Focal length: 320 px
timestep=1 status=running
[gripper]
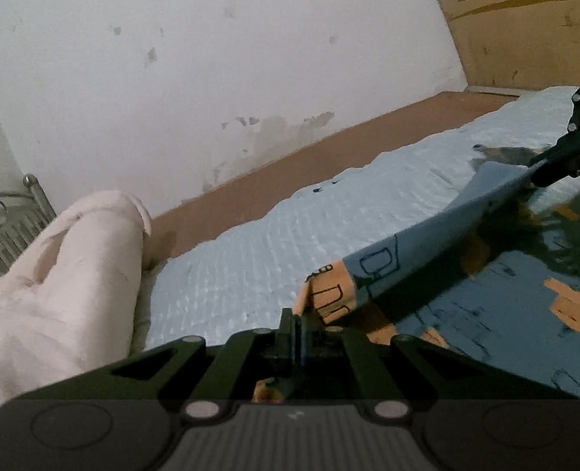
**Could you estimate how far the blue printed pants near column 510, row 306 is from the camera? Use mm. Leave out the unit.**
214

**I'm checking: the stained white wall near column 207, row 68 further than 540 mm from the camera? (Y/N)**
Y

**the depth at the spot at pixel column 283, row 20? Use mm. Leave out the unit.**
1160

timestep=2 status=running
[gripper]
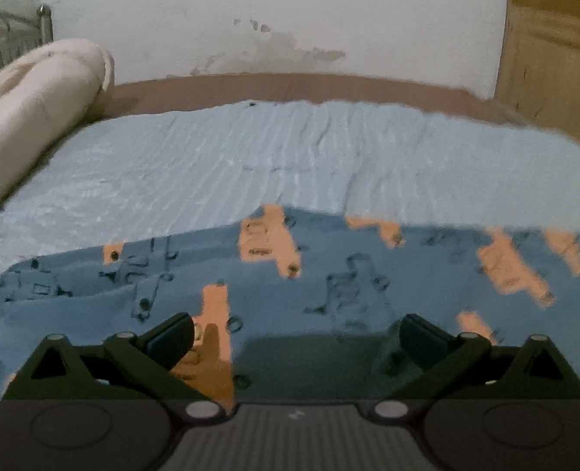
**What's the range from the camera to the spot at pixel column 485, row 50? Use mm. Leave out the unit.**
1060

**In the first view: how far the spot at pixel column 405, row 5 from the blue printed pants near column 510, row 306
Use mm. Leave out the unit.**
1501

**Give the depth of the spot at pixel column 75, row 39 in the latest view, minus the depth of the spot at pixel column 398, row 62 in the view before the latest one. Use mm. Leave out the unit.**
-648

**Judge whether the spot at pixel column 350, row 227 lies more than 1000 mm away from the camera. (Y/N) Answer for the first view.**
N

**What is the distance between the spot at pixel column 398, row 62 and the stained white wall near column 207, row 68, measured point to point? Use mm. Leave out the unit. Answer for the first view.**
861

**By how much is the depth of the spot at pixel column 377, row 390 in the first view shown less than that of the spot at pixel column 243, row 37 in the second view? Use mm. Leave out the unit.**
1108

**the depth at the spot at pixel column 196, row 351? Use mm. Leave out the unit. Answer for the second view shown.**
166

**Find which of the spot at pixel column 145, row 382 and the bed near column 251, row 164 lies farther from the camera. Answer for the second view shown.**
bed near column 251, row 164

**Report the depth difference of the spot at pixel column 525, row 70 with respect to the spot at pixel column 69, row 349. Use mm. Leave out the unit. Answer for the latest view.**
818

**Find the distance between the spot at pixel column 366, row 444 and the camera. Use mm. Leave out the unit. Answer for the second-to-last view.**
47

